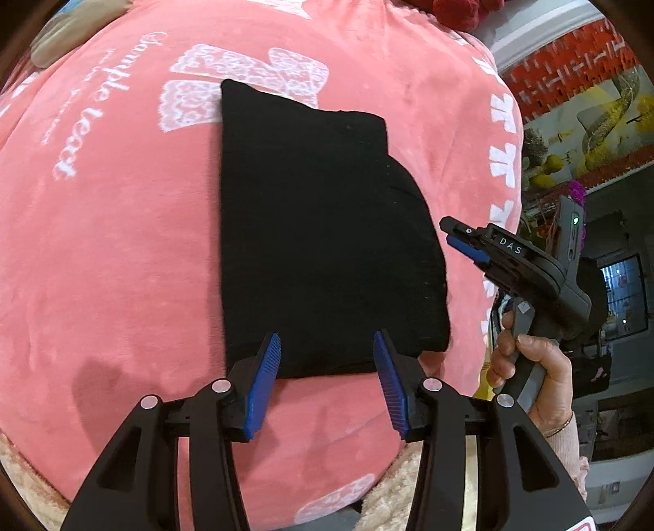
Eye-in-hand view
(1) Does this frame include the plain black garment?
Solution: Yes.
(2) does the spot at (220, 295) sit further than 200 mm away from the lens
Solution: No.
